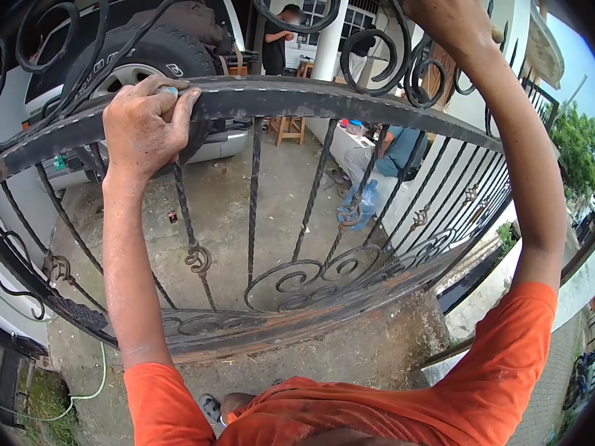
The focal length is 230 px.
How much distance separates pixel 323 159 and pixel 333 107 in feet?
0.31

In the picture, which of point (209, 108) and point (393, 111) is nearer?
point (209, 108)

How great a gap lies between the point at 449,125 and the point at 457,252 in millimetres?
1566

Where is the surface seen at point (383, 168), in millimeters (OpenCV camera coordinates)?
(699, -444, 1727)

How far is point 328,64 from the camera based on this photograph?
2.55m

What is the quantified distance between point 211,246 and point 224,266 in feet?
0.58

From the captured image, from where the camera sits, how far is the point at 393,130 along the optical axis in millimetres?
1501

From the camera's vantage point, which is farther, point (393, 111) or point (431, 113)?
point (431, 113)

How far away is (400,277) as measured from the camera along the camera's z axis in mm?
1157

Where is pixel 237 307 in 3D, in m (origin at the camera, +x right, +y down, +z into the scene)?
(-0.379, 0.544, 1.362)

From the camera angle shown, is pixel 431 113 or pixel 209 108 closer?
pixel 209 108

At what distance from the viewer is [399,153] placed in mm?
1617

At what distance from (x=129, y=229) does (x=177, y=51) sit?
74.4 centimetres

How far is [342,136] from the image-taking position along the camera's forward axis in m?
2.42

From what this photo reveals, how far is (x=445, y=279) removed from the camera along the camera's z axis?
6.384 feet

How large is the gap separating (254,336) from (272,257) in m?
0.77

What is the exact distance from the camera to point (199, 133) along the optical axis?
0.84 metres

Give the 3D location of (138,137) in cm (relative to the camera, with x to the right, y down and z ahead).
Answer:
(-13.4, -7.3, 14.9)

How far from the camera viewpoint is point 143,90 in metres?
0.14

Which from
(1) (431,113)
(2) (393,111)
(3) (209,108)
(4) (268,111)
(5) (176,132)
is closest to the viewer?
(5) (176,132)

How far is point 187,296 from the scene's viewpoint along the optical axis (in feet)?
4.32

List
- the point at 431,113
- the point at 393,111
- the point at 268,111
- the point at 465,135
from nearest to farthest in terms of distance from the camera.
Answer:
1. the point at 268,111
2. the point at 393,111
3. the point at 431,113
4. the point at 465,135

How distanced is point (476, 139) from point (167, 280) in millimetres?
1723
